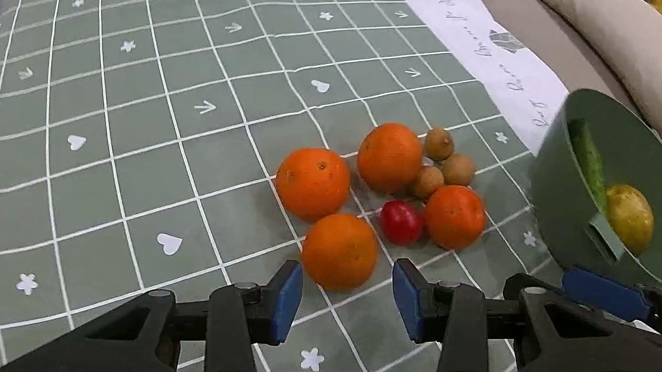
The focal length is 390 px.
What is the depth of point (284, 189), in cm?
23.2
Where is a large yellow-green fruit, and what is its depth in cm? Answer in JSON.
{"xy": [630, 219], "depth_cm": 27.0}
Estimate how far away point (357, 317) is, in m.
0.222
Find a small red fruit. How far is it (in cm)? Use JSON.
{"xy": [402, 223], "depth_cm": 24.5}
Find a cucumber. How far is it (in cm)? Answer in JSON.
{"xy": [586, 152], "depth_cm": 29.7}
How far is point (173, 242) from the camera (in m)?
0.215
